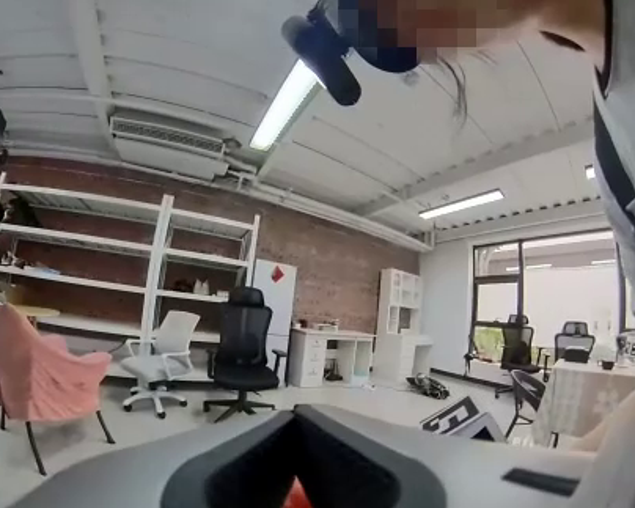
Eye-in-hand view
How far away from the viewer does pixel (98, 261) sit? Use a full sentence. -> The camera is separated from pixel (98, 261) by 1.95 m.
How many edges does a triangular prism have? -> Nine edges
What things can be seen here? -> There are white shelves, a pink chair, office chairs, a white desk, a covered table, ceiling lights, an air conditioning unit and a window.
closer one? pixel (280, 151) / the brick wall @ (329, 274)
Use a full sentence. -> Looking at pixel (280, 151) and the brick wall @ (329, 274), the camera sits closer to pixel (280, 151).
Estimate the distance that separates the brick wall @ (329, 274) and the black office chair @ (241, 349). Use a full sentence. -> distance from the brick wall @ (329, 274) to the black office chair @ (241, 349) is roughly 1.98 m
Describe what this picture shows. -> A gripper's wide-angle view of a bright room with white shelves, several chairs, desks and a large window, with part of a person leaning in at the top.
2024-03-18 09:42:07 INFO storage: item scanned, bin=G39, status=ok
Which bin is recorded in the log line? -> G39
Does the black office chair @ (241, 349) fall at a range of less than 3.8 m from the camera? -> yes
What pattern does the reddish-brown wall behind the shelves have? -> A brick pattern
